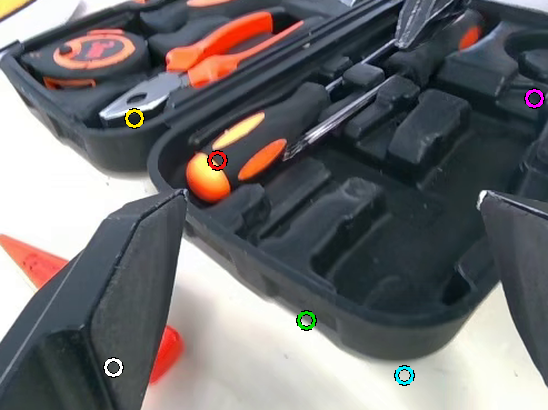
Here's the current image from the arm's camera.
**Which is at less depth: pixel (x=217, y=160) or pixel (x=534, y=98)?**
Pixel (x=217, y=160) is closest.

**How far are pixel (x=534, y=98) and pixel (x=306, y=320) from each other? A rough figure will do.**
~169 mm

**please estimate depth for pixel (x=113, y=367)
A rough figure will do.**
Roughly 67 mm.

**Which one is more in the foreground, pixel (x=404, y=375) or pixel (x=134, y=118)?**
Pixel (x=404, y=375) is closest.

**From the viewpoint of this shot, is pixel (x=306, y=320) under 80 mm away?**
No

